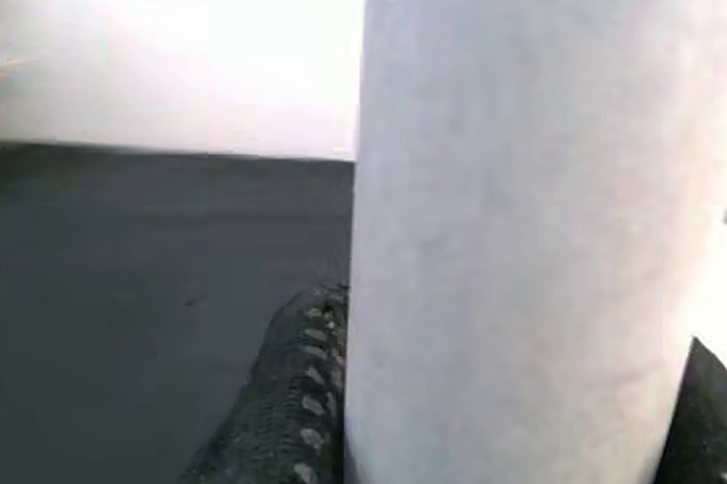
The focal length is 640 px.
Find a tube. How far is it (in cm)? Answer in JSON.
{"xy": [552, 43], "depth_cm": 5.2}
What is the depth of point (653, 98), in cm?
5.3
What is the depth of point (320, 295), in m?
0.081
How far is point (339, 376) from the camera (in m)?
0.070
